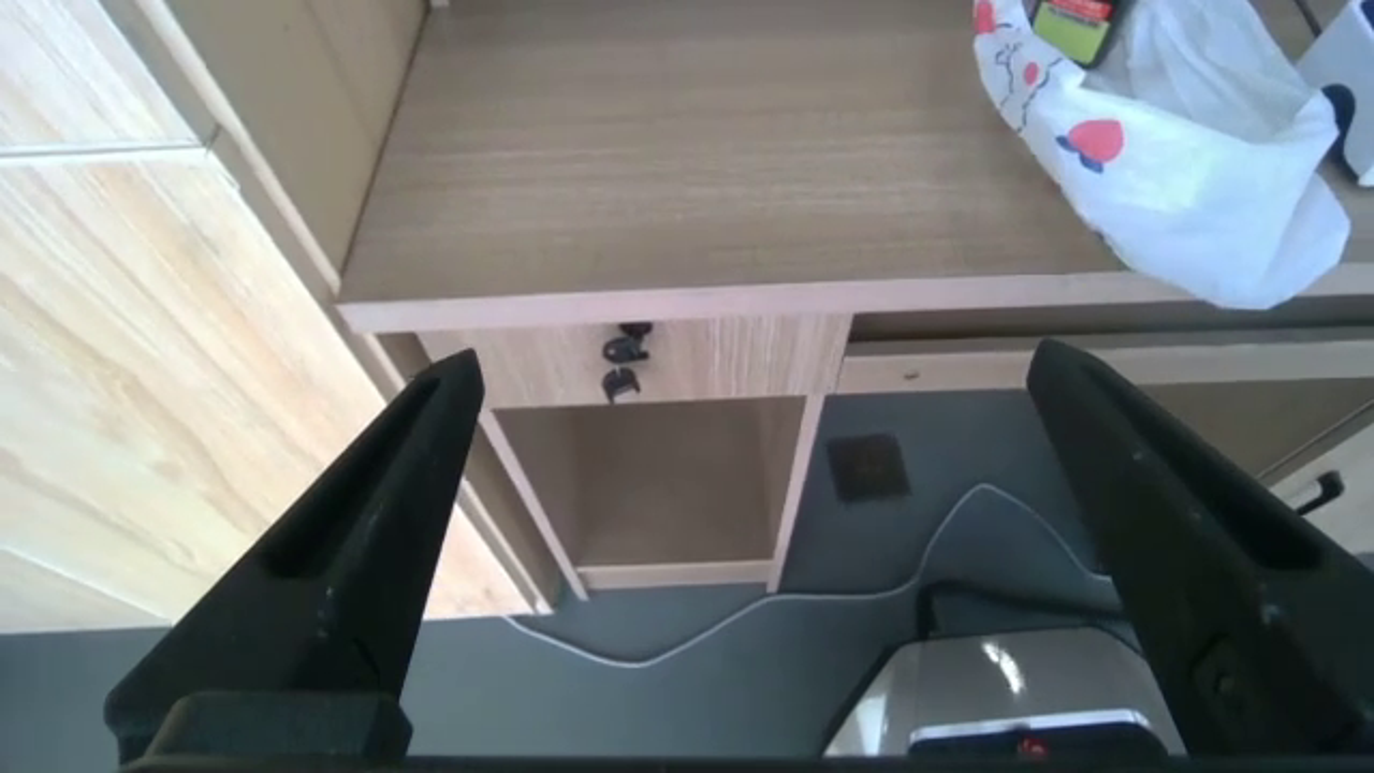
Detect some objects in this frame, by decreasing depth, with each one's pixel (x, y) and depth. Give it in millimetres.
wooden drawer cabinet: [791, 355], 502 mm
black cable clip: [627, 348], 453 mm
white plastic bag: [1196, 149], 350 mm
wooden drawer cabinet: [185, 183], 336 mm

